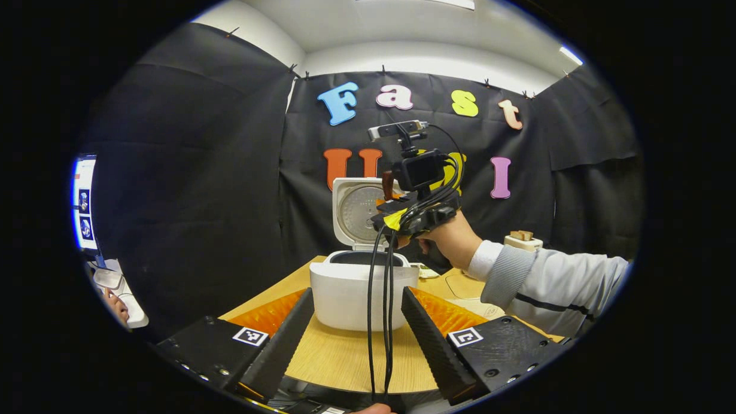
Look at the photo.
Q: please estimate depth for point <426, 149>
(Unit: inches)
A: 38.8 in
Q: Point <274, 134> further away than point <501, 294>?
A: yes
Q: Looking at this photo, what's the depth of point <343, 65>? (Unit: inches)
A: 40.0 in
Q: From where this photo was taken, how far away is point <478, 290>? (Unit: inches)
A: 20.5 in
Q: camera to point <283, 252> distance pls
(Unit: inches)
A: 40.9 in
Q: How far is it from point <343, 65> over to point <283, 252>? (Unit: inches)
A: 59.5 in
